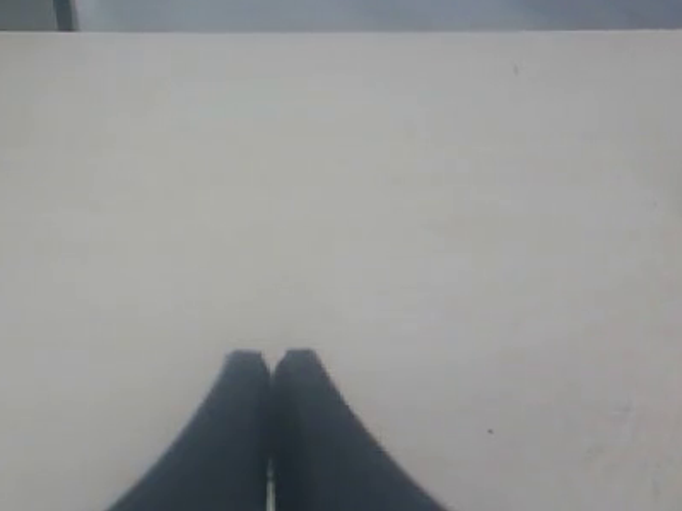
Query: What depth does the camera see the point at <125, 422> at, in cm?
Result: 34.1 cm
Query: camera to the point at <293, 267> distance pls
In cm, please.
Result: 42.5 cm
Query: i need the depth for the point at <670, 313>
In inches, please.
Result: 16.3 in
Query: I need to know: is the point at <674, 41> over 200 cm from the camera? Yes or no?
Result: No
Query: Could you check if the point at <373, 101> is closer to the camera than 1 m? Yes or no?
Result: Yes
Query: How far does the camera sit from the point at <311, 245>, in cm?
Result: 44.1 cm
